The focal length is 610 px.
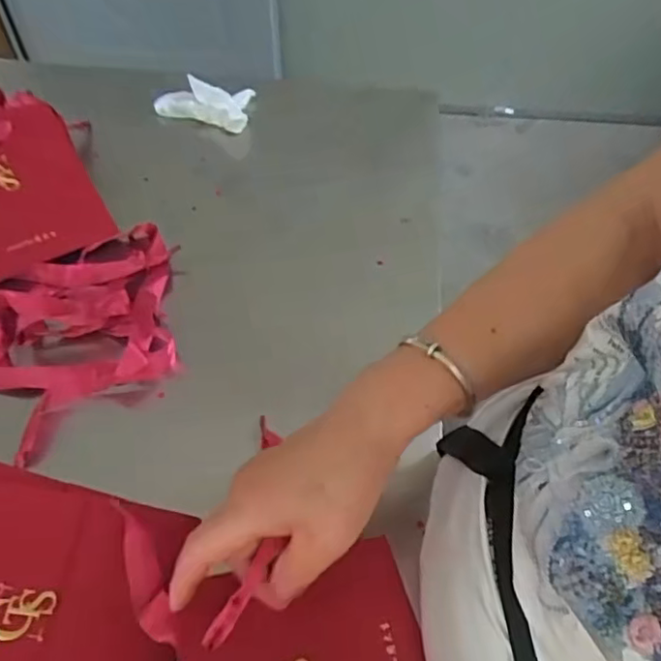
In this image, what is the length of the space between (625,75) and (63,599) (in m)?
0.63

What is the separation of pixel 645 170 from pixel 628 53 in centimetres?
30.8

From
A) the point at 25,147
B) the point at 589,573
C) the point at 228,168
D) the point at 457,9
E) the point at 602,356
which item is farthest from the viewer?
the point at 228,168

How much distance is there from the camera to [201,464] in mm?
763

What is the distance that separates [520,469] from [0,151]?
0.52 meters

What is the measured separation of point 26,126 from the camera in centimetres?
56.7

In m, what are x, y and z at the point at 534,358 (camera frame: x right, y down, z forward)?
(0.114, 0.016, 0.334)

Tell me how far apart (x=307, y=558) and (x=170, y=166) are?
464 millimetres

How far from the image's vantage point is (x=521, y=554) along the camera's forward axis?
26.6 centimetres

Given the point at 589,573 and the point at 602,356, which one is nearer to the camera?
the point at 589,573

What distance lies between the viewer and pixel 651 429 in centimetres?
24.5

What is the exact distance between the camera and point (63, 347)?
52.0 cm

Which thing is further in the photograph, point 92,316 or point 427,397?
point 92,316

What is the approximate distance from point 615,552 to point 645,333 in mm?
85

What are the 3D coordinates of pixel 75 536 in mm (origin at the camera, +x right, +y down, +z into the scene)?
(-152, 124, 364)

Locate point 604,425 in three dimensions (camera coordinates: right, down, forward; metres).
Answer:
(0.121, 0.042, 0.263)

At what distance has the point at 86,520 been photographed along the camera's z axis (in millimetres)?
370

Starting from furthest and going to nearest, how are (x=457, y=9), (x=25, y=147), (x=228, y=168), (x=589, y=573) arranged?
(x=228, y=168)
(x=25, y=147)
(x=457, y=9)
(x=589, y=573)

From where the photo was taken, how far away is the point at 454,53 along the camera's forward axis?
0.53m

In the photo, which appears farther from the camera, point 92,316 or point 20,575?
point 92,316

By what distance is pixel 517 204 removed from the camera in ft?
2.17

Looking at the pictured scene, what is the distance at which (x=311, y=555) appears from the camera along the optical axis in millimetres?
307

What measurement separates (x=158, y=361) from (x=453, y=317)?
25.2cm
